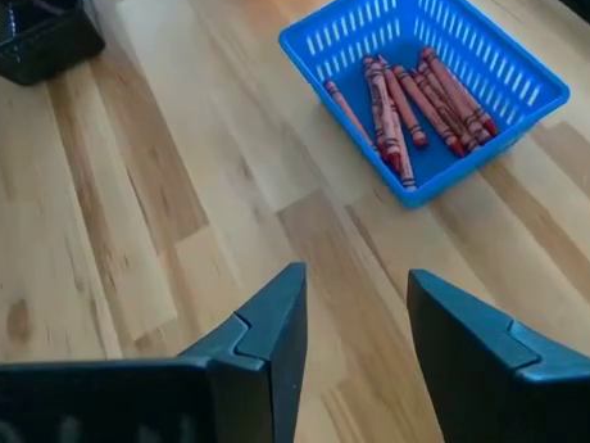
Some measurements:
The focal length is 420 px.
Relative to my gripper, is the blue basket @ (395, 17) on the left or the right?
right
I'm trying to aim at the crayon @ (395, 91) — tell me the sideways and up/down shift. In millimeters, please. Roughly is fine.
right: 37 millimeters / up: 31 millimeters
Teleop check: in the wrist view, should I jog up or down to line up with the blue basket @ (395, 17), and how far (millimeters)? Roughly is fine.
up: 83 millimeters
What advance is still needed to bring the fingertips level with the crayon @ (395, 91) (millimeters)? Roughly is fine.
219 millimeters
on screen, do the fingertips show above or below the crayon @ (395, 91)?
below
